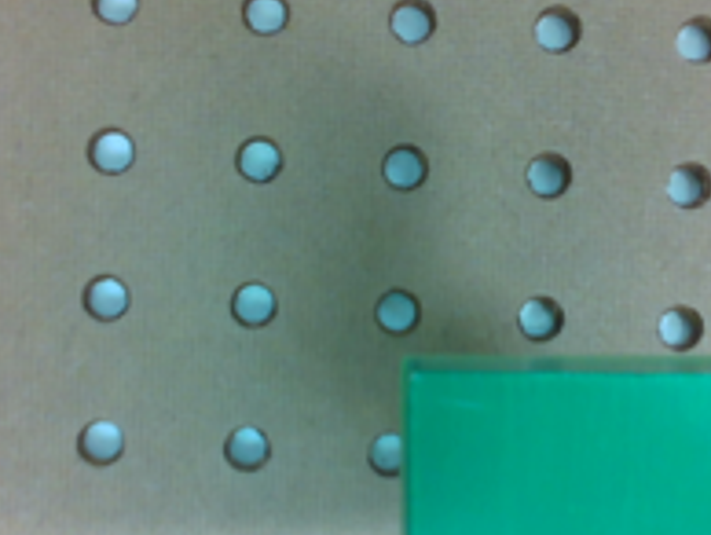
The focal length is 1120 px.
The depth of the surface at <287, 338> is 197 millimeters.
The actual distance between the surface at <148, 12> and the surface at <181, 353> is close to 58 millimeters.
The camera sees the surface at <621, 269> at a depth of 199 millimeters.
